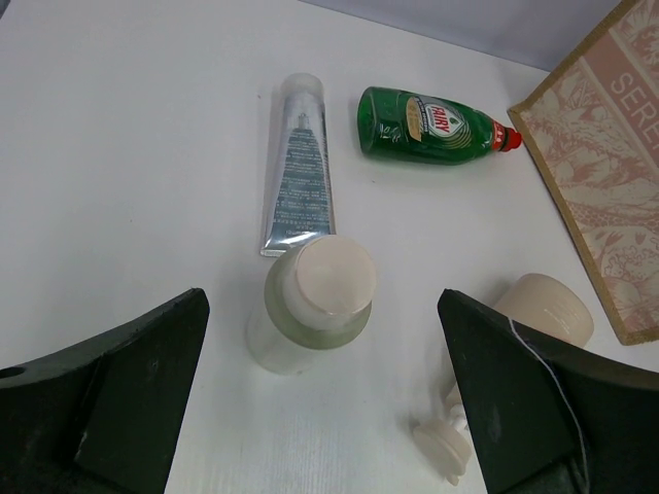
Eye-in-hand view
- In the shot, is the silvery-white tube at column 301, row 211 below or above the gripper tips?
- Above
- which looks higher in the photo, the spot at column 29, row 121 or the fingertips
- The spot at column 29, row 121
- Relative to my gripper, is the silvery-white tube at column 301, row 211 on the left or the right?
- Left
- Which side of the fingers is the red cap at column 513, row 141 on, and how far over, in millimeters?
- Right: 222 mm
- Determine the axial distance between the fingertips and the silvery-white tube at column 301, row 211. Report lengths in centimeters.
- About 19.8 cm
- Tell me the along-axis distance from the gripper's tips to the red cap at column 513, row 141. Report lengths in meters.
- About 0.337 m
